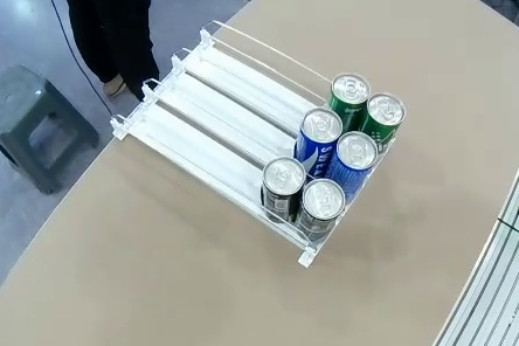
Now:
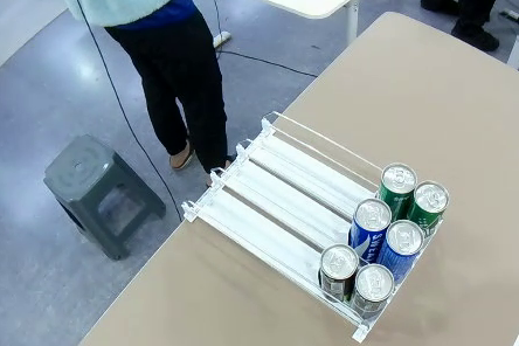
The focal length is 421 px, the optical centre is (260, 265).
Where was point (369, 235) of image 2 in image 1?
[318, 148]
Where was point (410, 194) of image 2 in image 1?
[363, 106]
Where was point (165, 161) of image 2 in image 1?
[99, 90]
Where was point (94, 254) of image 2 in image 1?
[26, 190]
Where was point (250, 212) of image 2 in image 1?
[186, 127]
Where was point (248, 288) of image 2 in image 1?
[183, 209]
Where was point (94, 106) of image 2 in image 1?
[27, 38]
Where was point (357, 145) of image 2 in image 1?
[303, 59]
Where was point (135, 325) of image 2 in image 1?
[62, 255]
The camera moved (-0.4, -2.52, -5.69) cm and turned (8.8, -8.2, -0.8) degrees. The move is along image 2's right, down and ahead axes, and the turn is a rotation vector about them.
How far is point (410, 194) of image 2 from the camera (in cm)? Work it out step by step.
In image 1: (363, 106)
Lens distortion: too large to triangulate
Depth by eye: about 57.0 cm
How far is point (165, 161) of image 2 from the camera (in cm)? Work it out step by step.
In image 1: (99, 90)
Lens distortion: too large to triangulate
Depth by eye: about 190.0 cm
